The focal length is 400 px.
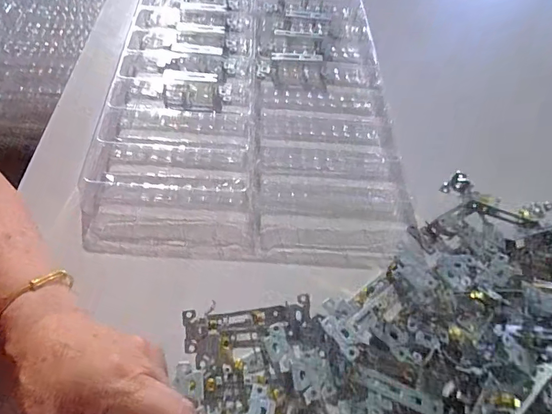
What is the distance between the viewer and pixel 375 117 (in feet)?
1.70

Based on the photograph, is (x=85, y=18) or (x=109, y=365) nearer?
(x=109, y=365)

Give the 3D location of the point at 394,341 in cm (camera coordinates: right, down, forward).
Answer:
(9.5, 10.8, 34.8)

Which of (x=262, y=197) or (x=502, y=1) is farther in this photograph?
(x=502, y=1)

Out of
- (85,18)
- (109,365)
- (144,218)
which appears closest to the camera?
(109,365)

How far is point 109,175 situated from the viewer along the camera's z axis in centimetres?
41.2

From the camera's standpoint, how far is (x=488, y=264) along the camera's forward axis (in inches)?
15.43

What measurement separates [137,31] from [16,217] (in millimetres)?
334

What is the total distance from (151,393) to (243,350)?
12.6cm

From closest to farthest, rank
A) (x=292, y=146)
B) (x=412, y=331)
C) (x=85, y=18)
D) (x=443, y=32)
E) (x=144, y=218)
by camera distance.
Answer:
(x=412, y=331) → (x=144, y=218) → (x=292, y=146) → (x=85, y=18) → (x=443, y=32)

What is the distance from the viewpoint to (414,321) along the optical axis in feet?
1.18

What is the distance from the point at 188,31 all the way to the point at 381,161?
0.33m

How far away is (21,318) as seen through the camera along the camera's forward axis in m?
0.26

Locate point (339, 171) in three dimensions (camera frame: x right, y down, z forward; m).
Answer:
(0.071, -0.042, 0.464)

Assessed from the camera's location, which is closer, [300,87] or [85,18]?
[300,87]

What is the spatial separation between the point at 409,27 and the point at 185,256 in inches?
40.54

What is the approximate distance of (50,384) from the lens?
0.749 ft

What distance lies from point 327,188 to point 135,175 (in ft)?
0.70

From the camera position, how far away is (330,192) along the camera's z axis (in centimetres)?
44.7

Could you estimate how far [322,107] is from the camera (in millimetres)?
512

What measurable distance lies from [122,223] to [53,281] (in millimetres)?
104

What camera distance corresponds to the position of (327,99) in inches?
20.36

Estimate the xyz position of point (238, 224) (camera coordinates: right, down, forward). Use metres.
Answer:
(-0.040, 0.017, 0.407)
